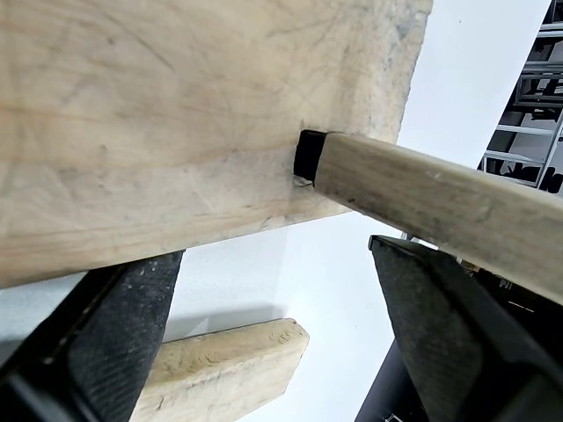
What's the camera depth reading for the point at (157, 323)? Round it.
0.08 m from the camera.

At what distance from the camera does the point at (376, 171) appear? Round it.
Roughly 0.08 m from the viewpoint.

I need the actual distance from the point at (25, 208) to the point at (157, 323), not the on-screen one. Round it.
Close to 0.04 m.

Find the distance between the point at (399, 257) and the camera. Round it.
Roughly 0.07 m.

